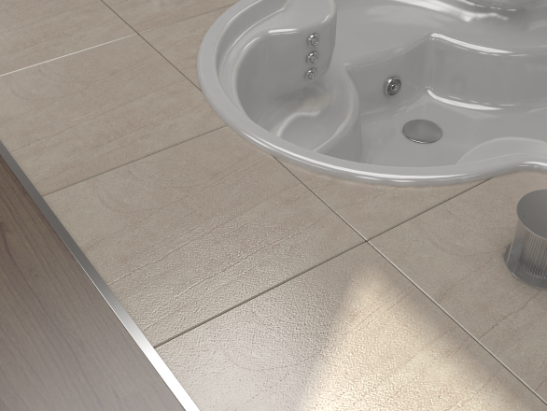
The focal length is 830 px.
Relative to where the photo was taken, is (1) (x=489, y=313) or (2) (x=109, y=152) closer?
(1) (x=489, y=313)

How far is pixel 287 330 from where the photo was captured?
1512 millimetres

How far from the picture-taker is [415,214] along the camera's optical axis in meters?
1.75

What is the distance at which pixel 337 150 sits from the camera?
2646mm

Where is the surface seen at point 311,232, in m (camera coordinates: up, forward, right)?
(-0.06, 1.71, 0.08)

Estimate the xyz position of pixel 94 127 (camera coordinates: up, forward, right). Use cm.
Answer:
(18, 198, -42)

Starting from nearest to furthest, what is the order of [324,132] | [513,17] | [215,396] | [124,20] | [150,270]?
1. [215,396]
2. [150,270]
3. [124,20]
4. [324,132]
5. [513,17]

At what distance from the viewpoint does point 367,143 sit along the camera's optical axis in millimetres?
2986

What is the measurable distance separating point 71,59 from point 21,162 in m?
0.44

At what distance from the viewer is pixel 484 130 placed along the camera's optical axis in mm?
3060

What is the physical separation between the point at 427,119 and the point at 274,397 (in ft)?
6.30

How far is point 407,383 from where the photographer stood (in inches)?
56.0

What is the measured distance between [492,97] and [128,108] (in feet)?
5.33

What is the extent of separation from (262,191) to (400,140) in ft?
4.31

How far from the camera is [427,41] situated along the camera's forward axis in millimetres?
3115

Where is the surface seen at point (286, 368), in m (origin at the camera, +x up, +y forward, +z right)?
(-0.29, 1.45, 0.02)

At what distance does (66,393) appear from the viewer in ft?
4.62

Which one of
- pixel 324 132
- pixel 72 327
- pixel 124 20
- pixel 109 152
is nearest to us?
pixel 72 327

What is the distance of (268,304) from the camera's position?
1558 mm

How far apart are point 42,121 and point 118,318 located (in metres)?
0.67

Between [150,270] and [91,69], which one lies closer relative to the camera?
[150,270]

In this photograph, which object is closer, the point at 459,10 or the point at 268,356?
the point at 268,356

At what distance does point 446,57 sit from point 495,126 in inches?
12.6
